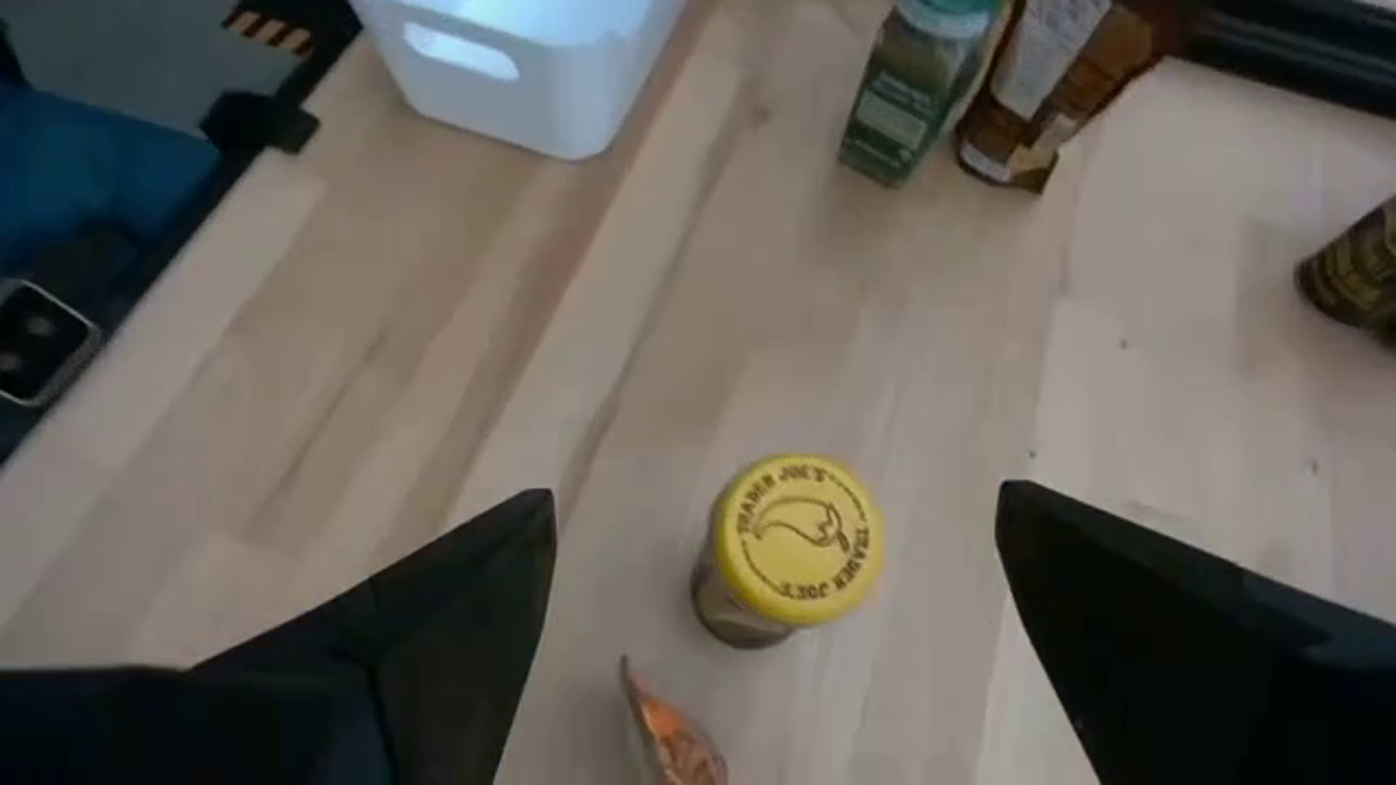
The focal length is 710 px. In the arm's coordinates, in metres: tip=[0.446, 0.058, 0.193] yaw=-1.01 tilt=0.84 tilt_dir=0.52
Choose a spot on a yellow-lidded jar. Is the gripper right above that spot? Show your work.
Yellow-lidded jar: pixel (788, 570)
Spot straight below the gripper: (703, 668)
Offset right in the picture ≈ 0.018 m
Offset up in the picture ≈ 0.014 m
Picture right, in the arm's axes = (cos(yaw), sin(yaw)) = (cos(-1.01), sin(-1.01)) = (0.532, -0.847)
Picture up, in the arm's axes = (-sin(yaw), cos(yaw)) = (0.847, 0.532)
Move = offset right × picture right + offset up × picture up = 0.018 × (0.532, -0.847) + 0.014 × (0.847, 0.532) = (0.021, -0.008) m
Target = tip + move = (0.446, 0.058) + (0.021, -0.008) = (0.467, 0.050) m
Distance to move = √(0.021² + (-0.008)²) = 0.022 m
Lined up (within 0.02 m)? 0.022 ≥ 0.02, so no
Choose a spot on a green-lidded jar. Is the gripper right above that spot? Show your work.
Green-lidded jar: pixel (928, 51)
Spot straight below the gripper: (703, 668)
Offset right in the picture ≈ 0.093 m
Offset up in the picture ≈ 0.246 m
Picture right, in the arm's axes = (cos(yaw), sin(yaw)) = (cos(-1.01), sin(-1.01)) = (0.532, -0.847)
Picture up, in the arm's axes = (-sin(yaw), cos(yaw)) = (0.847, 0.532)
Move = offset right × picture right + offset up × picture up = 0.093 × (0.532, -0.847) + 0.246 × (0.847, 0.532) = (0.258, 0.052) m
Target = tip + move = (0.446, 0.058) + (0.258, 0.052) = (0.704, 0.110) m
Distance to move = √(0.258² + 0.052²) = 0.263 m
Lined up (within 0.02 m)? 0.263 ≥ 0.02, so no
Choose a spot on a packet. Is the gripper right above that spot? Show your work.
Packet: pixel (1082, 44)
Spot straight below the gripper: (703, 668)
Offset right in the picture ≈ 0.165 m
Offset up in the picture ≈ 0.254 m
Picture right, in the arm's axes = (cos(yaw), sin(yaw)) = (cos(-1.01), sin(-1.01)) = (0.532, -0.847)
Picture up, in the arm's axes = (-sin(yaw), cos(yaw)) = (0.847, 0.532)
Move = offset right × picture right + offset up × picture up = 0.165 × (0.532, -0.847) + 0.254 × (0.847, 0.532) = (0.303, -0.005) m
Target = tip + move = (0.446, 0.058) + (0.303, -0.005) = (0.749, 0.053) m
Distance to move = √(0.303² + (-0.005)²) = 0.303 m
Lined up (within 0.02 m)? 0.303 ≥ 0.02, so no
